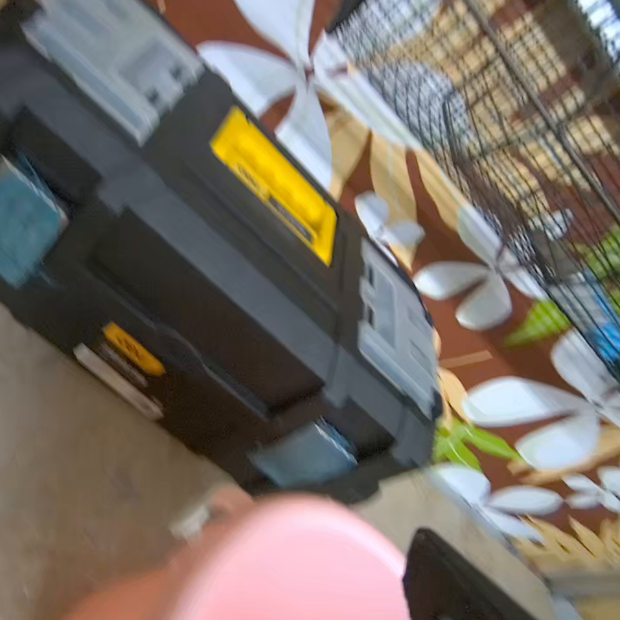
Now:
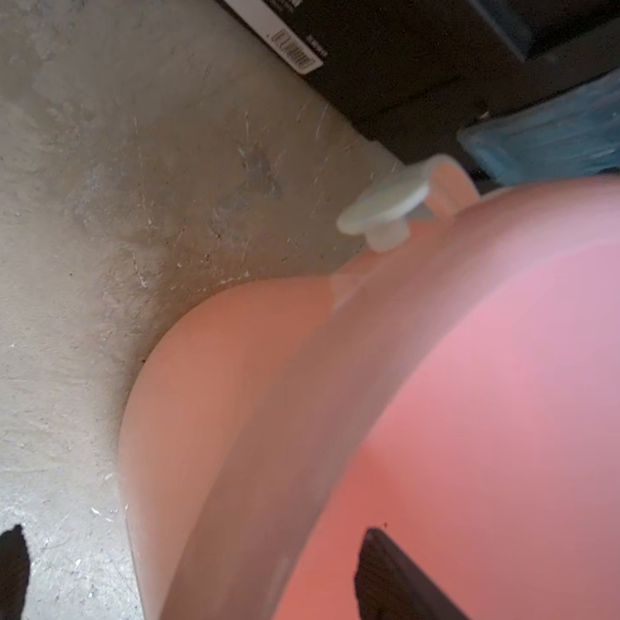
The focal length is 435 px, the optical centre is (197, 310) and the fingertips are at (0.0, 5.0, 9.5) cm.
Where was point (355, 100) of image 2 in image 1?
[186, 434]
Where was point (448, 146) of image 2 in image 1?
[242, 462]
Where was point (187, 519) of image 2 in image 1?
out of view
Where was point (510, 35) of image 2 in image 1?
[257, 408]
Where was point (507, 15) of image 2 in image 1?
[253, 397]
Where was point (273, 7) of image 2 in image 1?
[131, 382]
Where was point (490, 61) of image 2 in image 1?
[251, 419]
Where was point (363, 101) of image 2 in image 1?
[191, 435]
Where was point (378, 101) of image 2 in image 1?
[200, 435]
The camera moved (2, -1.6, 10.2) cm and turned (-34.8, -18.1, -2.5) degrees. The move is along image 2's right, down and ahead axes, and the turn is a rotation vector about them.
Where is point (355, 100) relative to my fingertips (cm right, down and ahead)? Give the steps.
Match in image 1: (186, 434)
Lens distortion: small, but non-square pixels can throw off triangulation
Depth by eye ≈ 25.1 cm
Right of the camera ≈ 9.1 cm
Down from the camera ≈ -11.4 cm
Offset = (right, down, depth) − fingertips = (9.1, -11.4, 25.1) − (0.0, 5.0, 9.5) = (9.1, -16.4, 15.6) cm
Would the fingertips close on that exact spot? no
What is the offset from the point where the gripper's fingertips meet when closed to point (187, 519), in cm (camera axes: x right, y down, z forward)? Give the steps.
Match in image 1: out of view, so can't triangulate
Depth by eye ≈ 13.6 cm
Right of the camera ≈ -0.3 cm
Down from the camera ≈ 6.1 cm
Offset = (right, down, depth) − fingertips = (-0.3, 6.1, 13.6) − (0.0, 5.0, 9.5) = (-0.3, 1.1, 4.1) cm
Would the fingertips close on that exact spot? no
